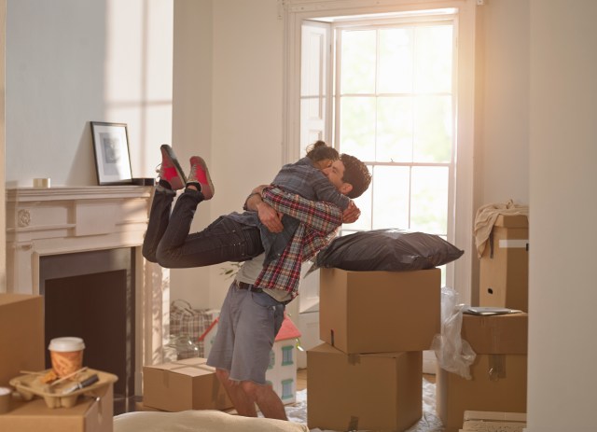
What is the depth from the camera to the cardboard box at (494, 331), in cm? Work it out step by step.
Edge pixels: (462, 333), (527, 333)
Actual size across the line of sight ≈ 31.5 cm
Apparent size = 527 - 462 = 65 px
Focal length ≈ 800 px
Distance from the camera = focal length × actual size / apparent size = 800 × 31.5 / 65 = 387.7 cm
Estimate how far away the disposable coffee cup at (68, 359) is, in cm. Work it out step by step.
Edge pixels: (64, 336), (64, 377)
Actual size across the line of sight ≈ 8.7 cm
Apparent size = 377 - 336 = 41 px
Distance from the camera = focal length × actual size / apparent size = 800 × 8.7 / 41 = 169.8 cm
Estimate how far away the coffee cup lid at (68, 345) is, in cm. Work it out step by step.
Edge pixels: (48, 344), (85, 344)
Actual size across the line of sight ≈ 7.7 cm
Apparent size = 85 - 48 = 37 px
Distance from the camera = focal length × actual size / apparent size = 800 × 7.7 / 37 = 166.5 cm
